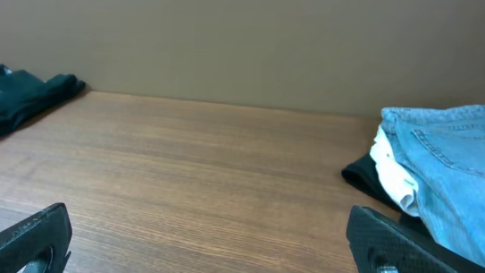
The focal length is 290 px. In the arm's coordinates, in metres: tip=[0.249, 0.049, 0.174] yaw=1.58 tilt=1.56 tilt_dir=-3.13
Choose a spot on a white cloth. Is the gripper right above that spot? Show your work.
White cloth: pixel (399, 184)
Spot straight below the gripper: below the image
Gap right in the image ~ 0.231 m
Gap up in the image ~ 0.219 m
Image right, in the arm's axes = (cos(yaw), sin(yaw)) = (cos(1.58), sin(1.58)) = (-0.009, 1.000)
Image up, in the arm's axes = (-sin(yaw), cos(yaw)) = (-1.000, -0.009)
Move = gap right * image right + gap up * image up = 0.231 * (-0.009, 1.000) + 0.219 * (-1.000, -0.009) = (-0.221, 0.229) m
Target = tip + move = (0.249, 0.049) + (-0.221, 0.229) = (0.028, 0.278) m
Length of the move = sqrt((-0.221)**2 + 0.229**2) = 0.318 m
Lined up (within 0.02 m)? 0.318 >= 0.02, so no
